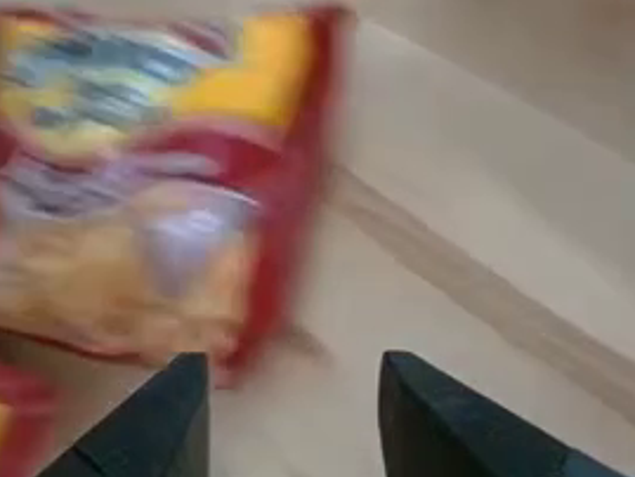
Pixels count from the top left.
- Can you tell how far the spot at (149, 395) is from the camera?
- About 8.7 centimeters.
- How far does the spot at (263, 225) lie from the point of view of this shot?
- About 21.1 centimeters.
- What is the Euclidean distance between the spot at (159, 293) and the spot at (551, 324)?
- About 10.3 centimeters.
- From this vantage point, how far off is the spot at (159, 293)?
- About 21.0 centimeters.
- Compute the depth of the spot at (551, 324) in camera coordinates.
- About 20.1 centimeters.
